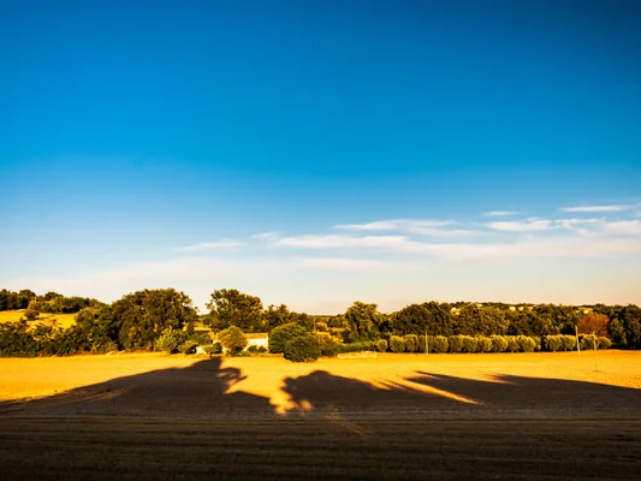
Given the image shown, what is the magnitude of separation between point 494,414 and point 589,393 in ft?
32.5

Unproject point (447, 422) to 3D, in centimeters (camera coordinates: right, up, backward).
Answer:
(449, -643, -1708)

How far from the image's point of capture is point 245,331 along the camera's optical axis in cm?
7267

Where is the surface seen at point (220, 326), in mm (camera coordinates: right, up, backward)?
(-14692, -12755, -72459)

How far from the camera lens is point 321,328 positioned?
79.8 m

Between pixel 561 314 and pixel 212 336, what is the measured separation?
53.2 m

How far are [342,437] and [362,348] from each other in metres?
46.5

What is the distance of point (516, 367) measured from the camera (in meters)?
43.7

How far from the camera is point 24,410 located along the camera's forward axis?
22.7 m

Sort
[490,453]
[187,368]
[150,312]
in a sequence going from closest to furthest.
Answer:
[490,453] → [187,368] → [150,312]

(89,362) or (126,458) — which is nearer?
(126,458)

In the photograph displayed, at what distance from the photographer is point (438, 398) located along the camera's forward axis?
25.4 meters

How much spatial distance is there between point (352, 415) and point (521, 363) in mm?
33095

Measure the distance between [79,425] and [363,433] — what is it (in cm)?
1001

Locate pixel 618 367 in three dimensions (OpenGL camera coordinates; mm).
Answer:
(26367, -11258, -42500)

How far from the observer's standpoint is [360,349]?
196 feet

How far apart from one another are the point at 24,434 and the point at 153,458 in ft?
19.0

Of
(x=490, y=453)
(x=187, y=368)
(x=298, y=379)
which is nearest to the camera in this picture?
(x=490, y=453)

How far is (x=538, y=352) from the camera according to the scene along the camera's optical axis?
202ft

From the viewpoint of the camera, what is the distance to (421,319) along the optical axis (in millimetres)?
66897

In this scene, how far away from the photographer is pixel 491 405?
2298cm

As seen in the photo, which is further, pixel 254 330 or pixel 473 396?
pixel 254 330

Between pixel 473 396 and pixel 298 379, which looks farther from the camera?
pixel 298 379
